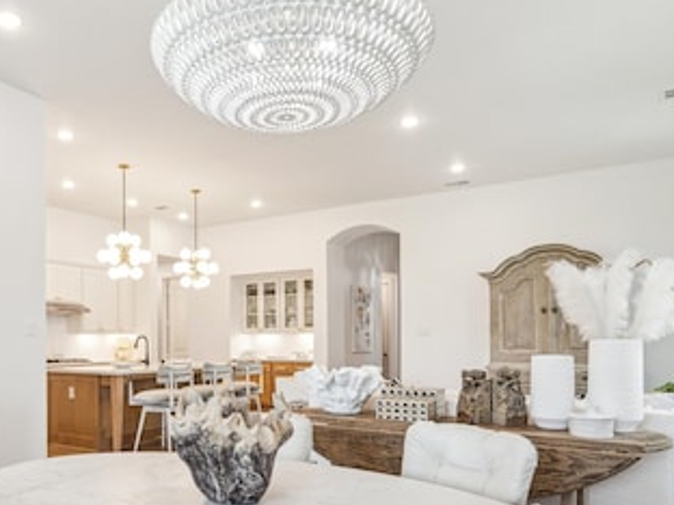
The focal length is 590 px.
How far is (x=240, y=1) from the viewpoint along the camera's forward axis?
5.97 ft

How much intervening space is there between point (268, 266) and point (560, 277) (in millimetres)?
5945

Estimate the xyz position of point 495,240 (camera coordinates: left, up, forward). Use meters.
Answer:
(-1.75, 0.09, 7.51)

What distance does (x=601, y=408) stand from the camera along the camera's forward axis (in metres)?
3.04

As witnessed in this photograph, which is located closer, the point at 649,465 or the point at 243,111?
the point at 243,111

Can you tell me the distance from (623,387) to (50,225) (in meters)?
6.65

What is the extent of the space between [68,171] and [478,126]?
3.99 meters

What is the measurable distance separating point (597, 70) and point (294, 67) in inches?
130

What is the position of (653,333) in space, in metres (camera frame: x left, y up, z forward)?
(-1.39, -0.40, 3.03)

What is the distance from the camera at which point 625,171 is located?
7084mm

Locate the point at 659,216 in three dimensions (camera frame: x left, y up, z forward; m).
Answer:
(-3.14, 0.29, 6.91)

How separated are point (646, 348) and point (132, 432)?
17.2 feet

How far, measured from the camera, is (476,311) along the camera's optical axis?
7.44m

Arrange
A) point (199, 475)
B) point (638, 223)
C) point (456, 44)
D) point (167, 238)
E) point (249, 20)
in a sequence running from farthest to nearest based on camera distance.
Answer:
point (167, 238), point (638, 223), point (456, 44), point (249, 20), point (199, 475)

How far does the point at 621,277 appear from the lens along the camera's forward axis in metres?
3.02

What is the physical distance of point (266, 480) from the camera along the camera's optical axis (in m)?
1.50

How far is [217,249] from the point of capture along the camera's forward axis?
904cm

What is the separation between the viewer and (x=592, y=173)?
7193mm

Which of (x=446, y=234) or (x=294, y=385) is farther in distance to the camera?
(x=446, y=234)

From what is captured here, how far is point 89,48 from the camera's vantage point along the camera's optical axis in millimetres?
3603

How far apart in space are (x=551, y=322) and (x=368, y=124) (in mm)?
2938

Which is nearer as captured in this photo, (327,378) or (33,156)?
(327,378)

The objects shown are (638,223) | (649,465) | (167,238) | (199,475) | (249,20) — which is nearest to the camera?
(199,475)
